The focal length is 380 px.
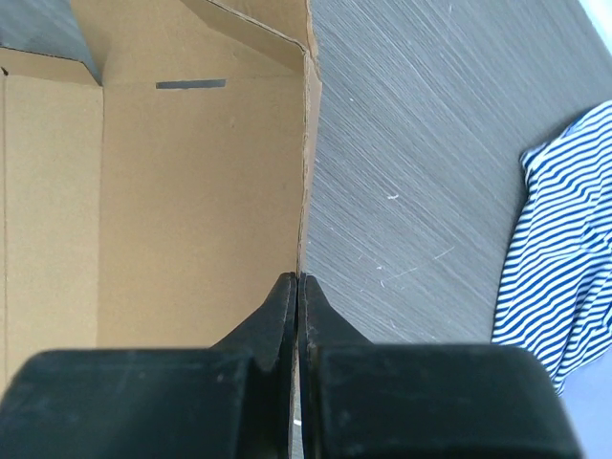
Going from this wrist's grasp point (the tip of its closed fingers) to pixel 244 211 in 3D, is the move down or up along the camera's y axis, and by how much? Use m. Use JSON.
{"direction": "up", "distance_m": 0.033}

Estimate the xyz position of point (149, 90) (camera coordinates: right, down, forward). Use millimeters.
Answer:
(-106, -100, 261)

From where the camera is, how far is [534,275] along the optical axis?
439mm

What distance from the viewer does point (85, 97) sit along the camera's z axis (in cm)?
25.6

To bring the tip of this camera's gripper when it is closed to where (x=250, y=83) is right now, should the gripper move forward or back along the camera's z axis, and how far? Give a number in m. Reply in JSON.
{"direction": "forward", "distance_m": 0.105}

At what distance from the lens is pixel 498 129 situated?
1.319 ft

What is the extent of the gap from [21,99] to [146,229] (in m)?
0.114

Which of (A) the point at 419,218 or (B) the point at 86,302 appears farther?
(A) the point at 419,218

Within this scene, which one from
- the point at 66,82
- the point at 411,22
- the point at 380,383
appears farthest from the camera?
the point at 411,22

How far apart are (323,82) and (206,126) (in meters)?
0.125

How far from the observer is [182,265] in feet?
0.859

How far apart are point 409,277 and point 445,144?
0.465 ft

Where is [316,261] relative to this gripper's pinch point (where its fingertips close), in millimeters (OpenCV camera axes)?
(16, 8, 206)

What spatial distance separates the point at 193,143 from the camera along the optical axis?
260 mm

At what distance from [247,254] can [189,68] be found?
13.6 centimetres

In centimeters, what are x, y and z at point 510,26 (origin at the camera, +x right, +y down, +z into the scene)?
(21.7, -21.5, 38.5)

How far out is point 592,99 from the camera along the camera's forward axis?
0.442 meters

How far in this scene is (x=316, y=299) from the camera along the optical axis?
0.363 feet

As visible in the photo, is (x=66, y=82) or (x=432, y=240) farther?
(x=432, y=240)

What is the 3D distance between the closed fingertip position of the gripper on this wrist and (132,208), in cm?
16.9

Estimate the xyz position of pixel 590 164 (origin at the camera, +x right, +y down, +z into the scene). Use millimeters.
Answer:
(344, -82, 442)

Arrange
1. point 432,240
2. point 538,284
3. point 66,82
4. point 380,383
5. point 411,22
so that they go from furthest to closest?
point 538,284 > point 432,240 > point 411,22 > point 66,82 > point 380,383

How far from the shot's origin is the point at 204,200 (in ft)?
0.843

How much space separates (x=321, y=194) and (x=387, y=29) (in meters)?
0.163

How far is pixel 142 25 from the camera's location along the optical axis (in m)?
0.254

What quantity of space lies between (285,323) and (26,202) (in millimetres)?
241
